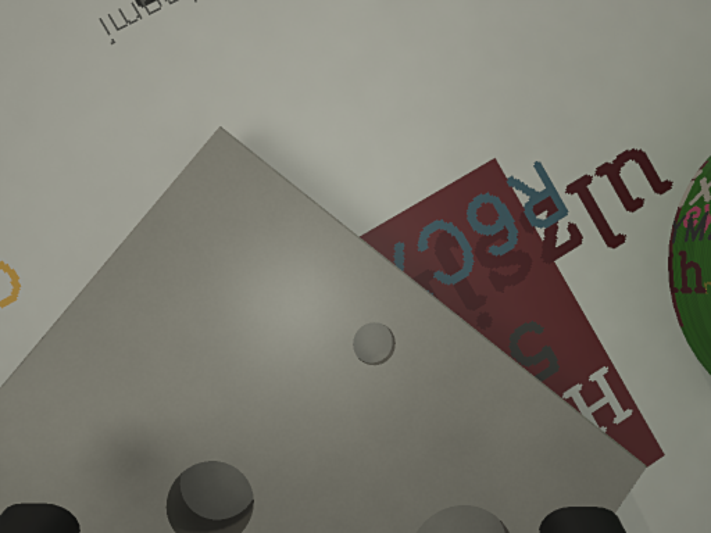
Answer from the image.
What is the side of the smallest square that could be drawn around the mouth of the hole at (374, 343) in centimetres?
0.9

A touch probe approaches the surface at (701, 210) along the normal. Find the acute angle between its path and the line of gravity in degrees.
89

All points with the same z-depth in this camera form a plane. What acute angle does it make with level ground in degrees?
7

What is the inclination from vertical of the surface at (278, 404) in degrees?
90

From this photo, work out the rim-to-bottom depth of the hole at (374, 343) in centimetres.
0.4

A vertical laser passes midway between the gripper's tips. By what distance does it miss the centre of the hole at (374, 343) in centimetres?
3.1

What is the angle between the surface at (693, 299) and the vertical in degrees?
1

